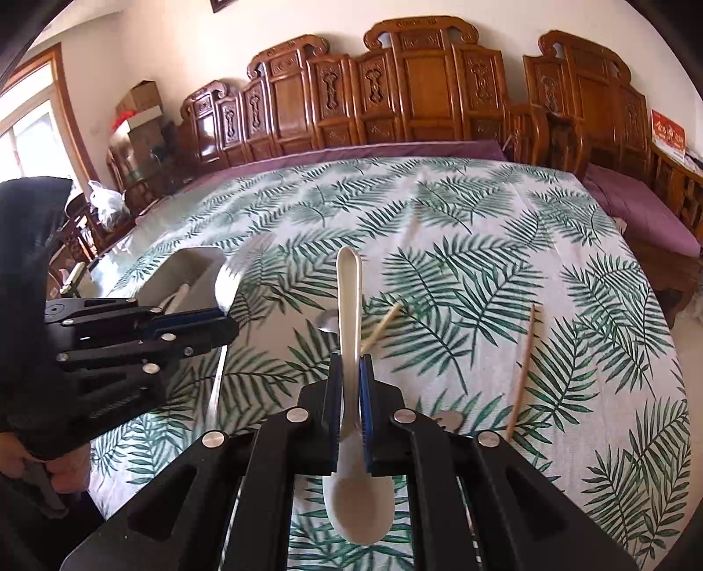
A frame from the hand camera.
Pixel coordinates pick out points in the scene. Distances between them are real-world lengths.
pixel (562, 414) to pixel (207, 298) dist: 35 centimeters
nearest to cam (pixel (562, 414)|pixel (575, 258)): pixel (562, 414)
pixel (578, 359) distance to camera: 16 centimeters
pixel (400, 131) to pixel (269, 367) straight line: 117 centimeters
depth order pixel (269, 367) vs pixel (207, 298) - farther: pixel (207, 298)
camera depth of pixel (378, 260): 30 centimeters
